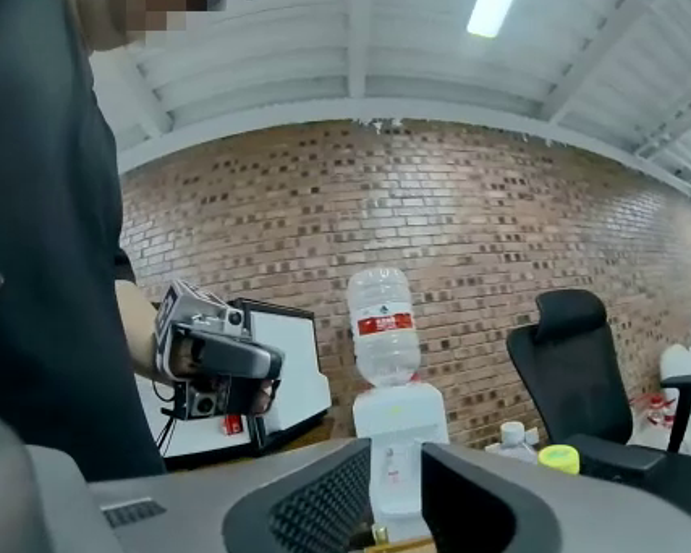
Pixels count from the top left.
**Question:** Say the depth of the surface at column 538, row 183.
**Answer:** I'd estimate 1.30 meters.

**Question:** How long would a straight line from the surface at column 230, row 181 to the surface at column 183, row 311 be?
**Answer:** I get 1.37 meters.

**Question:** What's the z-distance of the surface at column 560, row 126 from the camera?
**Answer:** I'd estimate 1.47 meters.

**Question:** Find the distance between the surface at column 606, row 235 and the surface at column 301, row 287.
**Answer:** It's about 2.09 meters.

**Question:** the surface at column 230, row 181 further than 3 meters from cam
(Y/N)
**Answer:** N.

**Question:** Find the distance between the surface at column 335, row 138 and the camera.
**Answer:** Its depth is about 1.46 meters.

